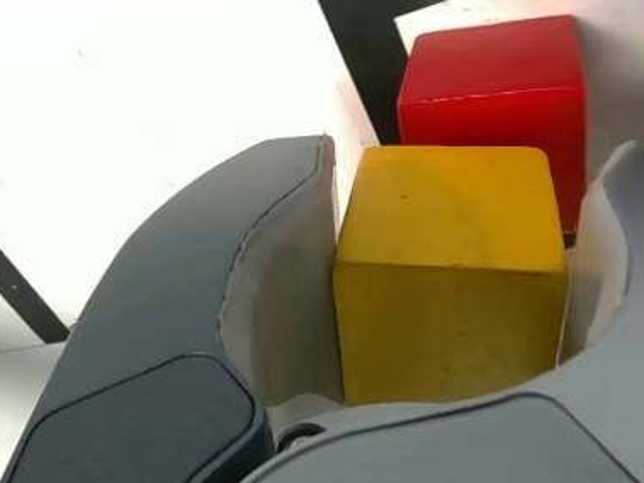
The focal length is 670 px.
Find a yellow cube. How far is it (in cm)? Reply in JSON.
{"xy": [451, 255], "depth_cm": 11.2}
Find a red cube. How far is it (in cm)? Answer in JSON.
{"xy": [503, 84], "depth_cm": 14.5}
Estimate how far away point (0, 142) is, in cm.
23.7
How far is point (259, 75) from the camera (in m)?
0.198
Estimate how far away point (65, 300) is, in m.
0.283
